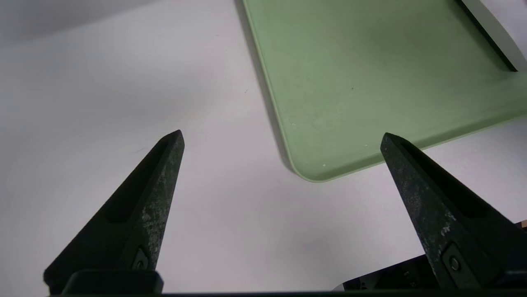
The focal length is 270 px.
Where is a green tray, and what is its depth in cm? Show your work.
Position in the image: (381, 66)
Endpoints: (271, 94), (480, 33)
Size in pixels = √((480 - 271)² + (94 - 33)²) = 218 px
Physical size ≈ 23.6 cm
Distance = focal length × physical size / size in pixels = 270 × 23.6 / 218 = 29.2 cm
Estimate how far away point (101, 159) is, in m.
0.277
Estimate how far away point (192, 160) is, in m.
0.285
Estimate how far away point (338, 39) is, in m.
0.273
